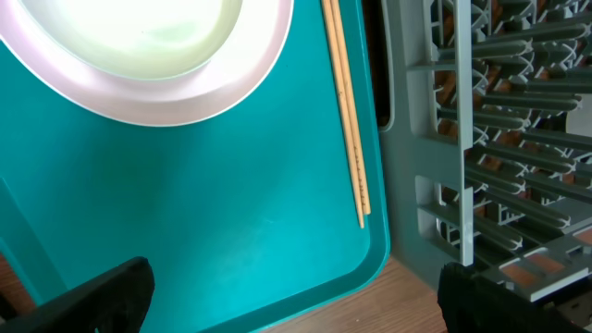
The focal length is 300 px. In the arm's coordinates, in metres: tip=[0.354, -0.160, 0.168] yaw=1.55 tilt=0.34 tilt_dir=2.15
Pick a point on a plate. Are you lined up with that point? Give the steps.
Plate: pixel (179, 101)
Where the gripper would land: (238, 155)
Gap right in the picture ≈ -0.043 m
Gap up in the picture ≈ 0.045 m
Picture right, in the arm's axes = (cos(yaw), sin(yaw)) = (cos(1.55), sin(1.55)) = (0.021, 1.000)
Picture up, in the arm's axes = (-sin(yaw), cos(yaw)) = (-1.000, 0.021)
Move = gap right · picture right + gap up · picture up = -0.043 · (0.021, 1.000) + 0.045 · (-1.000, 0.021) = (-0.046, -0.042) m
Goal = tip + move = (0.354, -0.160) + (-0.046, -0.042) = (0.308, -0.202) m
Length of the move = √((-0.046)² + (-0.042)²) = 0.062 m
Lined up (within 0.02 m)? 0.062 ≥ 0.02, so no
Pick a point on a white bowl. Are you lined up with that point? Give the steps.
White bowl: pixel (146, 40)
Where the gripper would land: (238, 155)
Gap right in the picture ≈ -0.062 m
Gap up in the picture ≈ 0.087 m
Picture right, in the arm's axes = (cos(yaw), sin(yaw)) = (cos(1.55), sin(1.55)) = (0.021, 1.000)
Picture up, in the arm's axes = (-sin(yaw), cos(yaw)) = (-1.000, 0.021)
Move = gap right · picture right + gap up · picture up = -0.062 · (0.021, 1.000) + 0.087 · (-1.000, 0.021) = (-0.088, -0.060) m
Goal = tip + move = (0.354, -0.160) + (-0.088, -0.060) = (0.266, -0.220) m
Length of the move = √((-0.088)² + (-0.060)²) = 0.107 m
Lined up (within 0.02 m)? 0.107 ≥ 0.02, so no
